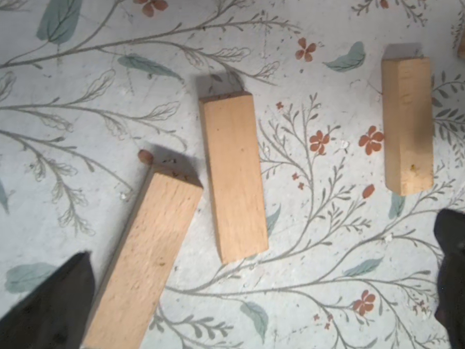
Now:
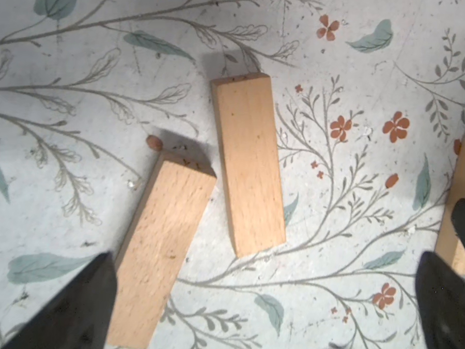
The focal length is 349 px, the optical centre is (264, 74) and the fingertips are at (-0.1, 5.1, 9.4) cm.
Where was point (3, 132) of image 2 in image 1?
[5, 148]
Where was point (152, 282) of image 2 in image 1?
[142, 289]
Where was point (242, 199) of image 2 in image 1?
[227, 209]
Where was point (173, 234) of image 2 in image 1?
[162, 243]
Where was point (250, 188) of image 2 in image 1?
[235, 198]
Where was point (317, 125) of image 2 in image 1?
[297, 139]
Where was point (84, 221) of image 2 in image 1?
[79, 231]
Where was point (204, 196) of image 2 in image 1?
[191, 206]
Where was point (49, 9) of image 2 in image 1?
[51, 35]
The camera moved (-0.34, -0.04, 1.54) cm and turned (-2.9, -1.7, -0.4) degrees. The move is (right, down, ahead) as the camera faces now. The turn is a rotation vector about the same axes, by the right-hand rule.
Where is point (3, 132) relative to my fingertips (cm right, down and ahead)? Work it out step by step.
In image 1: (5, 148)
Lens distortion: small
With the camera's turn undone = (5, 148) rotated by (2.9, 1.7, 0.4) degrees = (23, 127)
Disparity in x = 23 - 3 = 20 px
Pixels from centre = 23 - 264 = -241 px
Depth = (focal length * move right - pixels from centre * move ahead) / disparity = (349 * (-0.34) - (-241) * 1.54) / 20 = (-118.66 - (-371.14)) / 20 = 252.48 / 20 = 12.6 cm
Right of the camera = (x - centre x) * depth / focal length = (3 - 264) * 12.6 / 349 = -9.4 cm
Down from the camera = (y - centre y) * depth / focal length = (132 - 74) * 12.6 / 349 = 2.1 cm
From the fingertips = (right, down, depth) - fingertips = (-9.4, 2.1, 12.6) - (-0.1, 5.1, 9.4) = (-9.3, -3.0, 3.2) cm
Would closing now pinch that exact spot? no
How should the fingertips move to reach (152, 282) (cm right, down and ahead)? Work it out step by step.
In image 1: (142, 289)
Lens distortion: small, but non-square pixels can throw off triangulation
Depth by eye ~ 14.8 cm
Right of the camera ~ -4.7 cm
Down from the camera ~ 8.3 cm
From the fingertips = (right, down, depth) - fingertips = (-4.7, 8.3, 14.8) - (-0.1, 5.1, 9.4) = (-4.6, 3.2, 5.4) cm
Would closing now pinch that exact spot? no
